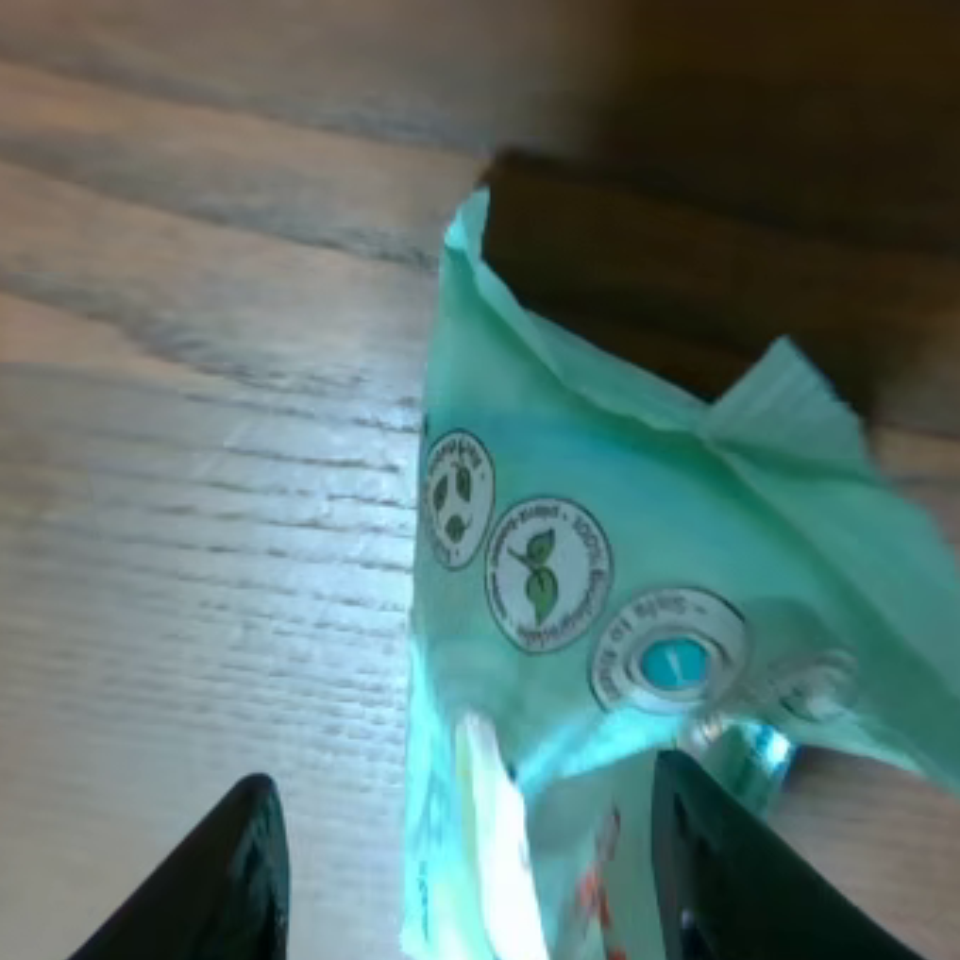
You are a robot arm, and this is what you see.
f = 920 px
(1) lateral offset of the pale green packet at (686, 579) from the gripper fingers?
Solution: 22 millimetres right
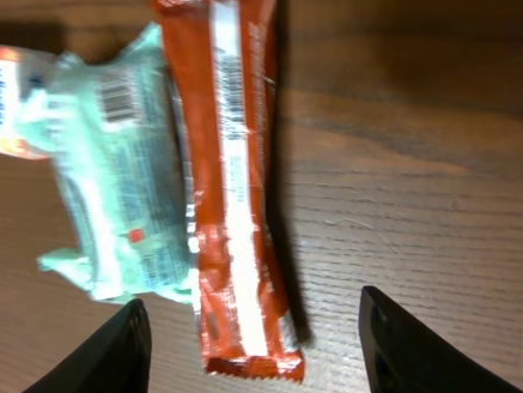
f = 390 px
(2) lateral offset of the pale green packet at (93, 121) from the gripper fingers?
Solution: 60 millimetres left
